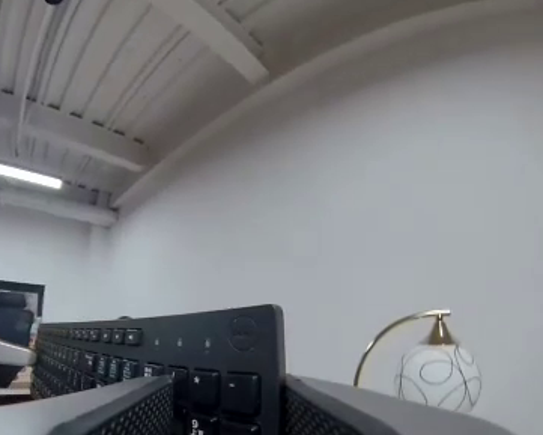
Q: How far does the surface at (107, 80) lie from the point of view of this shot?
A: approximately 1.594 m
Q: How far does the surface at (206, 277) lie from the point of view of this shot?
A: approximately 1.561 m
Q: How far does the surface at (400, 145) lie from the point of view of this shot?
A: approximately 1.097 m
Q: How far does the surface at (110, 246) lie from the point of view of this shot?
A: approximately 2.788 m
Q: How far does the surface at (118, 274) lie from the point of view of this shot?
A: approximately 2.442 m
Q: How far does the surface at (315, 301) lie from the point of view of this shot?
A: approximately 1.115 m
